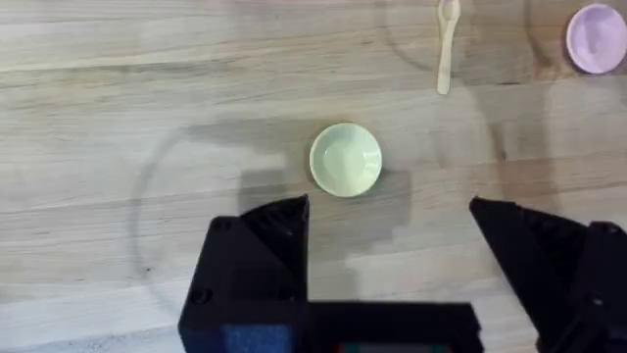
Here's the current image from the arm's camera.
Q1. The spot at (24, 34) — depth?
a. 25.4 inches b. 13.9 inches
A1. b.

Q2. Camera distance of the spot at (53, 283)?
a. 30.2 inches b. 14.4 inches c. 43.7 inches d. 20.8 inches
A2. b.

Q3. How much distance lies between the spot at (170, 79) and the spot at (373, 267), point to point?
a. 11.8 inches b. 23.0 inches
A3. a.

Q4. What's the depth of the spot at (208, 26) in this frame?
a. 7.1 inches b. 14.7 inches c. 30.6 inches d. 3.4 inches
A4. b.

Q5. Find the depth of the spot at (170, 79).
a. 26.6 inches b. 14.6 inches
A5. b.

